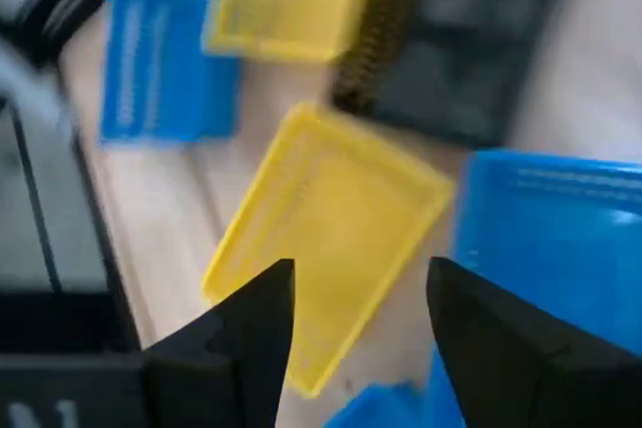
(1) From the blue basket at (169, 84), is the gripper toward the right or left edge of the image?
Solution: right
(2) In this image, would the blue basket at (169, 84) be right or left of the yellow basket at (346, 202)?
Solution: left
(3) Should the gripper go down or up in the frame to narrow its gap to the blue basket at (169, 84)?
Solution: up
